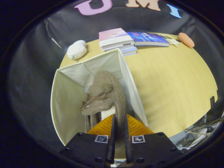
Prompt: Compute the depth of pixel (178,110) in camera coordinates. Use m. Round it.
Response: About 0.19 m from the camera.

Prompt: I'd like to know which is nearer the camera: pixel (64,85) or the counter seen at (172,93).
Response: The closer one is pixel (64,85).

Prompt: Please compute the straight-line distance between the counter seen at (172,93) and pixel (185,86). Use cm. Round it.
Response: Roughly 10 cm in a straight line.

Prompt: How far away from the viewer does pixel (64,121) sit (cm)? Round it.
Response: Looks like 15 cm.

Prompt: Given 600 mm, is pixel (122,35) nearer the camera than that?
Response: Yes.

